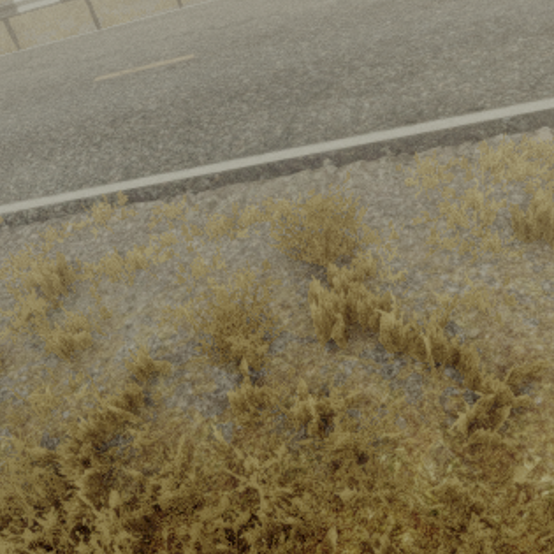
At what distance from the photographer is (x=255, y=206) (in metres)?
6.20

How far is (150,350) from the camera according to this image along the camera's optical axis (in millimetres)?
4799

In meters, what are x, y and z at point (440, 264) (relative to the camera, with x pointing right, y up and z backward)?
(1.37, 0.07, -4.81)

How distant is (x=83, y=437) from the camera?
4020 mm

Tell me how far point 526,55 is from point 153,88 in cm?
516

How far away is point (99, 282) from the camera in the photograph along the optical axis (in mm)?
5747

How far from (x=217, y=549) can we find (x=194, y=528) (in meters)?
0.32

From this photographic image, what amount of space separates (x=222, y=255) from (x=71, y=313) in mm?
1537

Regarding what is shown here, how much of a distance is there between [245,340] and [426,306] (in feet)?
4.87

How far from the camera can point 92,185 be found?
7.17 m

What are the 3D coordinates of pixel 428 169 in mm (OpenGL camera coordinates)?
(1504, 1021, -5825)

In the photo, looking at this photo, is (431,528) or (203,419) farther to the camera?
(203,419)

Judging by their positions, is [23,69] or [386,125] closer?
[386,125]

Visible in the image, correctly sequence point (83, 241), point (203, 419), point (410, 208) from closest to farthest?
point (203, 419), point (410, 208), point (83, 241)

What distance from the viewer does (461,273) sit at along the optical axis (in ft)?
15.3

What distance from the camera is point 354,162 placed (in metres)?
6.35

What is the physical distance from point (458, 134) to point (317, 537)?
177 inches

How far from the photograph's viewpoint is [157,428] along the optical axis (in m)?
4.17

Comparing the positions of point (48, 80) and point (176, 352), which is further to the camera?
point (48, 80)

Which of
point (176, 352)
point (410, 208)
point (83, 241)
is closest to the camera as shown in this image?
point (176, 352)

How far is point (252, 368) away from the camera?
4.37 meters

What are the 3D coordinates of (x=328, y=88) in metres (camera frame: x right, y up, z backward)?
(0.64, 2.31, -7.53)

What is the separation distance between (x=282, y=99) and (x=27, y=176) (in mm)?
3543
